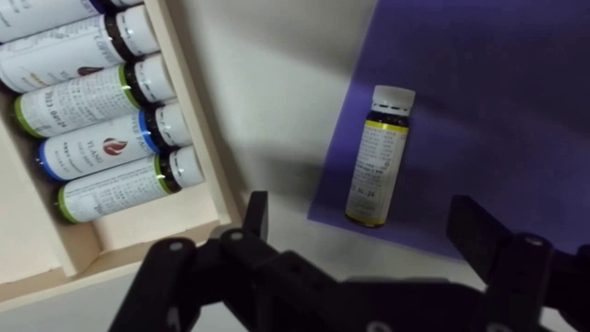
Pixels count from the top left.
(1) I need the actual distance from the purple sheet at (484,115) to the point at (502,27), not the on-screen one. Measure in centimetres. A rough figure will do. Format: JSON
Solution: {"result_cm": 5}
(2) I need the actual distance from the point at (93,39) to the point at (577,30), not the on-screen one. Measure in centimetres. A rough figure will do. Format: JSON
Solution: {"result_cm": 26}
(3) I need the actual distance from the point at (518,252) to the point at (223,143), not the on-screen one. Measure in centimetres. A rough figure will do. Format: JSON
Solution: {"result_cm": 15}
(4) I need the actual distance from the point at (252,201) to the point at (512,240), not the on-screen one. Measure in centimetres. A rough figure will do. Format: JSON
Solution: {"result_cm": 10}
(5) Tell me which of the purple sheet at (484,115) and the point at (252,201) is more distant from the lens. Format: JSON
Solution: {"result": "purple sheet at (484,115)"}
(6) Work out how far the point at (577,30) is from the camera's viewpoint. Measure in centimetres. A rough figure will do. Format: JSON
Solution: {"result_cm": 20}
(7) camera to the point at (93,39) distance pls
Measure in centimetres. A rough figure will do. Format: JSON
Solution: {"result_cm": 16}
